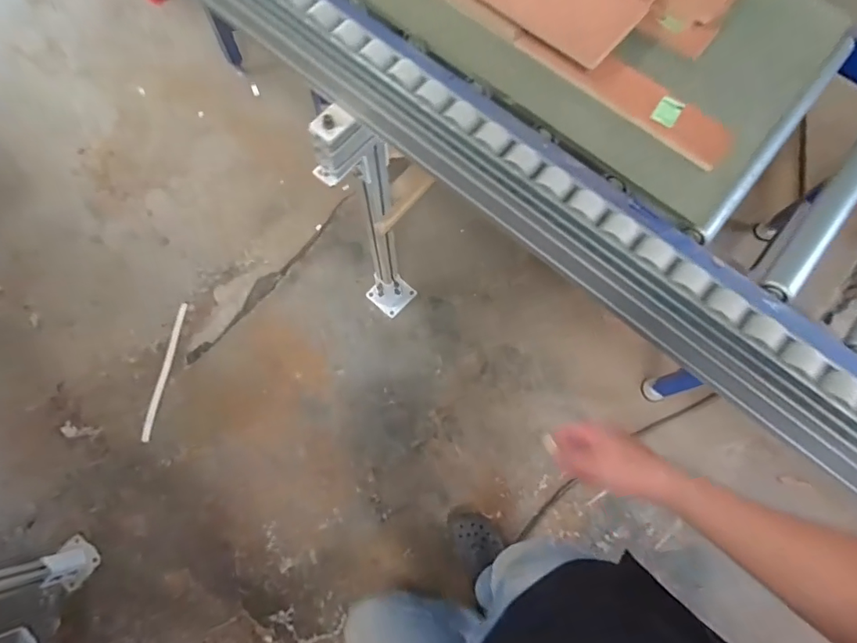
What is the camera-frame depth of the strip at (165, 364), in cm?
138.4
